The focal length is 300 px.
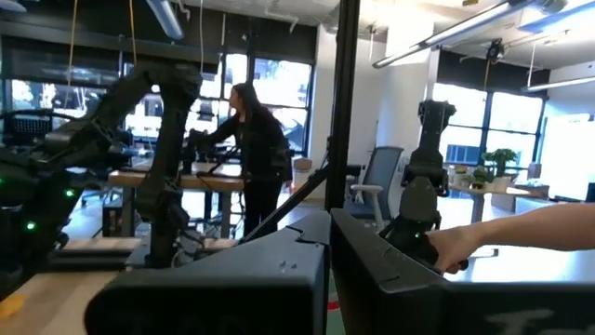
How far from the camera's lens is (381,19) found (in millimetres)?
4299

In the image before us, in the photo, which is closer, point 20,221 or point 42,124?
point 20,221

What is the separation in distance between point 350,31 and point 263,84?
4205mm

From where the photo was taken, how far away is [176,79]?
0.579 metres

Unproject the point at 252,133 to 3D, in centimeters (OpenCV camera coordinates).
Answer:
(-32.4, -24.7, 202.9)

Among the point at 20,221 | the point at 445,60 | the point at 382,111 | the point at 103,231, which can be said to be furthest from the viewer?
the point at 445,60

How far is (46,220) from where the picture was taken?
1.364 ft

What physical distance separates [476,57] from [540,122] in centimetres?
168.3

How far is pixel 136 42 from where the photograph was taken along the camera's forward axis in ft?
12.952

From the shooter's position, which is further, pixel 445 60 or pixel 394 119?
pixel 445 60

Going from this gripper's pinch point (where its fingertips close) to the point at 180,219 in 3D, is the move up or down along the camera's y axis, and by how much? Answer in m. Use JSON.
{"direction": "down", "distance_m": 0.078}

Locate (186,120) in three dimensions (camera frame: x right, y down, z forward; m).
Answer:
(-0.244, -0.106, 0.640)

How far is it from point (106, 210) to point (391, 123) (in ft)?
12.560

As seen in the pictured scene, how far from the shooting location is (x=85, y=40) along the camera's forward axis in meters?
3.808

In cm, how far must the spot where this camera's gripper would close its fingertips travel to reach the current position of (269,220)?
56.1

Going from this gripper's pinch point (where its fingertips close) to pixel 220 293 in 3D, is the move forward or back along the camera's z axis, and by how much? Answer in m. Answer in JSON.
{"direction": "back", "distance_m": 0.074}

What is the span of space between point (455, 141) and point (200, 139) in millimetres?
4534

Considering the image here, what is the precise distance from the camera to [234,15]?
439.3 centimetres

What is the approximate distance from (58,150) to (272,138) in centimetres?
164.3

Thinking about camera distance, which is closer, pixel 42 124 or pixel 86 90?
pixel 42 124

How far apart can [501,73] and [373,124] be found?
269.4 centimetres

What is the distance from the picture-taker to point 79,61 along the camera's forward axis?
382.0 centimetres

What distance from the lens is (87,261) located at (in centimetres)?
58.5

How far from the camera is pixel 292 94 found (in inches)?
186.66

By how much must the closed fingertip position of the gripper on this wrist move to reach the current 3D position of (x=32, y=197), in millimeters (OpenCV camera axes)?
(-370, 18, 289)

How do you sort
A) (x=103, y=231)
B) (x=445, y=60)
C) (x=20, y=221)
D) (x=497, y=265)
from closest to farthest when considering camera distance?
(x=20, y=221) < (x=103, y=231) < (x=497, y=265) < (x=445, y=60)

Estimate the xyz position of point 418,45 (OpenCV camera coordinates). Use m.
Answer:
(1.460, -1.546, 3.698)
